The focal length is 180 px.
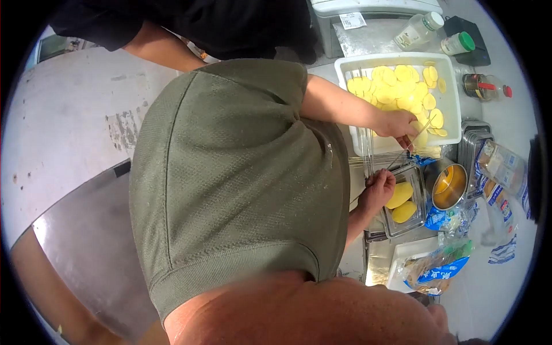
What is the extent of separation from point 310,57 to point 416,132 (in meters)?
1.11

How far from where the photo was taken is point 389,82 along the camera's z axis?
390 millimetres

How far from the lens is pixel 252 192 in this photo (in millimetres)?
115

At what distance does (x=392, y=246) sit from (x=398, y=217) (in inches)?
7.31

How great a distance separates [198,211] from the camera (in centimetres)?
10.4

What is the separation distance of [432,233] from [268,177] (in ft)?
2.97

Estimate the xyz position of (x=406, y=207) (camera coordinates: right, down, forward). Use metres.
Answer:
(0.531, 0.112, 0.534)

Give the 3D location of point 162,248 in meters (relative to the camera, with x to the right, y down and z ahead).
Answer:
(-0.067, 0.044, 0.090)

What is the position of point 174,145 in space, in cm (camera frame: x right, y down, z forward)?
(-5.5, -1.9, 9.0)

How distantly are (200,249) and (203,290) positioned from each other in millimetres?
29

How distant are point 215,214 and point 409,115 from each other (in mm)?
449

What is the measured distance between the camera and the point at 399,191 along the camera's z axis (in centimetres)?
49.8

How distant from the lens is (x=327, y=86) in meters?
0.28

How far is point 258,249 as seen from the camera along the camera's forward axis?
0.374ft

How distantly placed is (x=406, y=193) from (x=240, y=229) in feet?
2.03

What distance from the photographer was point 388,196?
1.204 feet

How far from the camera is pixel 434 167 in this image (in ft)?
1.43

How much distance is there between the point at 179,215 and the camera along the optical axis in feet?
0.31
